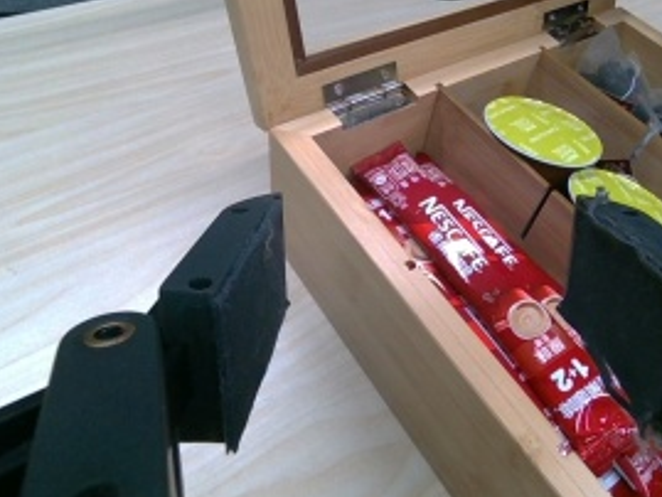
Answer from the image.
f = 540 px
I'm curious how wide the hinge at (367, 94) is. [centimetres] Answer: 1.9
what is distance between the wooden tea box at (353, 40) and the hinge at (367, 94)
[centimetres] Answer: 2.3
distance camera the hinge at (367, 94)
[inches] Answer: 9.1
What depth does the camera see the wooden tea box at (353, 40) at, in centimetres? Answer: 22.4
